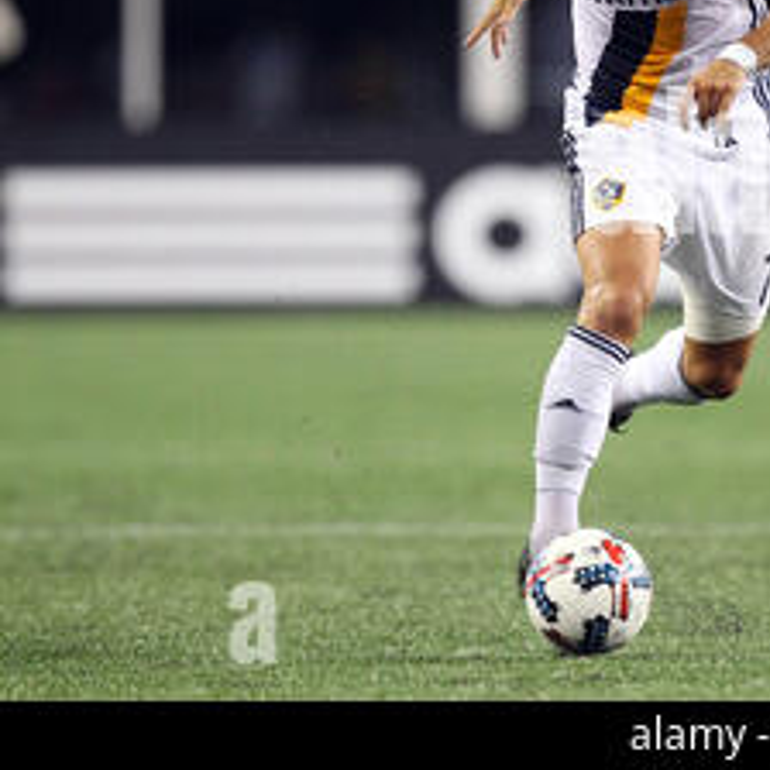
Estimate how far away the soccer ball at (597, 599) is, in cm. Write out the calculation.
Opposite edges: (523, 591), (653, 591)
Physical size ≈ 28.5 cm
Apparent size = 653 - 523 = 130 px
Focal length ≈ 5720 px
Depth = focal length · physical size / apparent size = 5720 · 28.5 / 130 = 1254.0 cm
